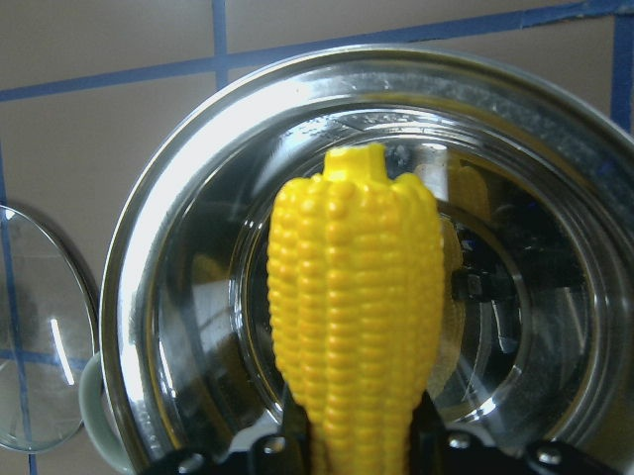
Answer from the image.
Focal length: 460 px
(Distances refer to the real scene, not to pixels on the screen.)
How far off is the spot at <126, 221> from the spot at <100, 135>? Round it.
Approximately 21 centimetres.
How far off is the spot at <236, 326> from whoever took this picture? Round it.
Approximately 26 centimetres.
What depth does the camera see the spot at <126, 221> at? Round it.
Approximately 20 centimetres.
Checking: how far is the spot at <100, 135> from my camera right now? Round it.
Approximately 37 centimetres.
I want to know how far the spot at <170, 253> is from the camera. Round it.
Approximately 21 centimetres.
How far does the spot at <163, 63> lie from the point of view of this shot? Round it.
Approximately 34 centimetres.
How far do you reckon the spot at <236, 326> is from the spot at <163, 63>? Round it.
Approximately 21 centimetres.
Please report the distance between the lens and the spot at <494, 270>. Round it.
Approximately 23 centimetres.
